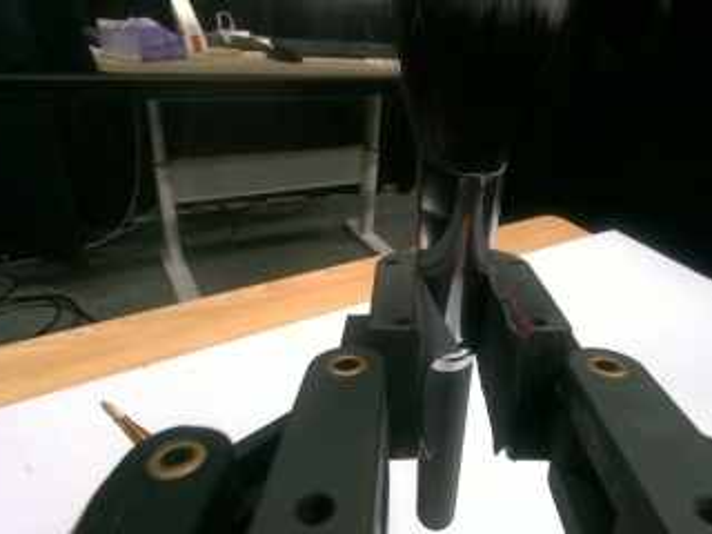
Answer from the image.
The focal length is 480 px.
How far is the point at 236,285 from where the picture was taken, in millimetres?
About 1659 millimetres.
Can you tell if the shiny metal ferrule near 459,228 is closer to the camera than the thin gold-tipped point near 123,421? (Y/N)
Y
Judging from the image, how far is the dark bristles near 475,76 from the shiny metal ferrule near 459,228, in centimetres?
The distance is about 3 centimetres.
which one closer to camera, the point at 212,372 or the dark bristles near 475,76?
That would be the dark bristles near 475,76.
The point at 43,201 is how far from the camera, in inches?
Estimated at 56 inches.
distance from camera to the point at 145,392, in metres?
0.35 metres, roughly.
